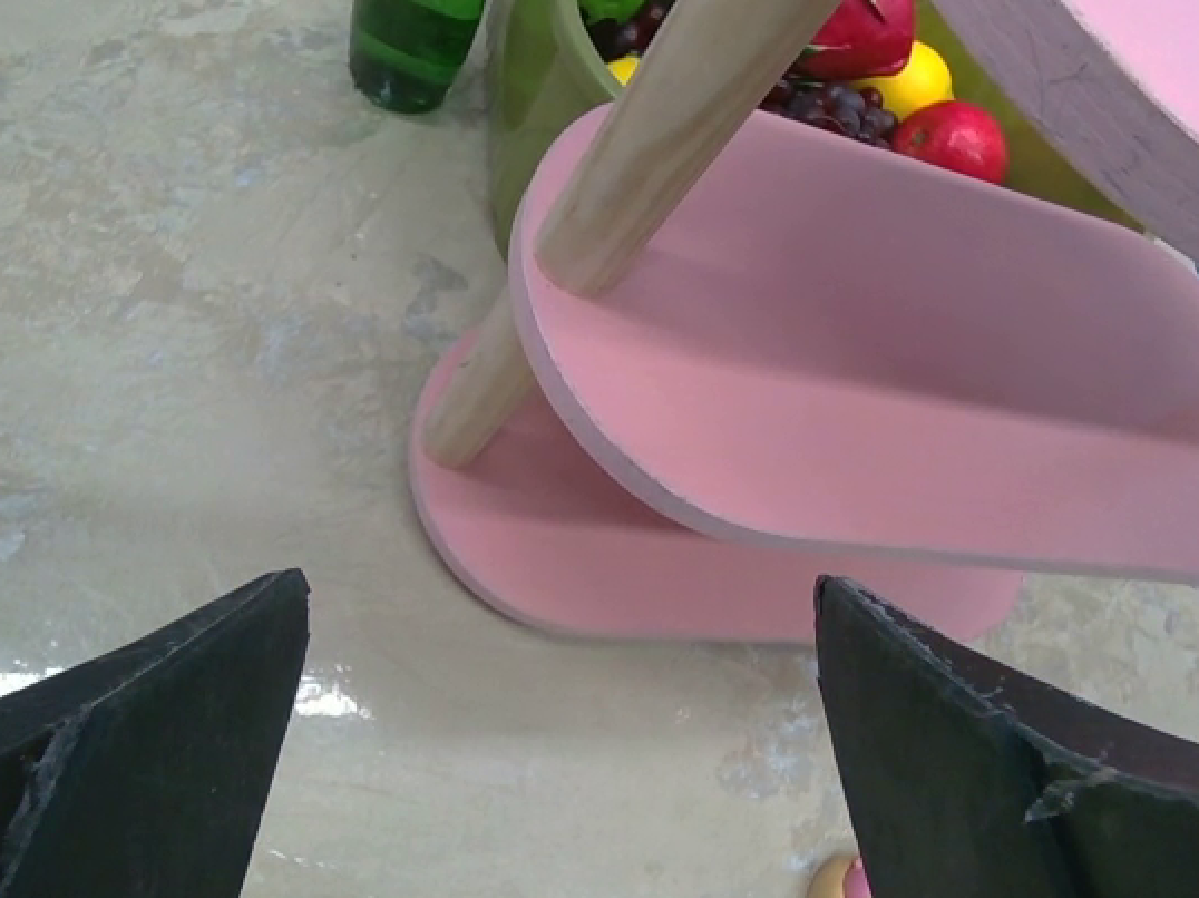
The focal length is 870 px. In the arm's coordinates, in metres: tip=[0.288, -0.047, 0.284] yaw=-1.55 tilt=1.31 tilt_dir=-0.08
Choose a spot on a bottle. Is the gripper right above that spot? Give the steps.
Bottle: at (420, 1)
Where the gripper would land: (337, 756)
Offset right in the image ≈ -0.018 m (measured in the arm's xy plane; from this camera angle, the point appears right of the landing spot)
Offset up in the image ≈ 0.362 m
Image right, in the arm's axes = (cos(yaw), sin(yaw)) = (cos(-1.55), sin(-1.55)) = (0.021, -1.000)
Image up, in the arm's axes = (-sin(yaw), cos(yaw)) = (1.000, 0.021)
Move = offset right × image right + offset up × image up = -0.018 × (0.021, -1.000) + 0.362 × (1.000, 0.021) = (0.362, 0.026) m
Goal = tip + move = (0.288, -0.047) + (0.362, 0.026) = (0.650, -0.021) m
Distance to move = √(0.362² + 0.026²) = 0.363 m
Lined up (within 0.02 m)? 0.363 ≥ 0.02, so no
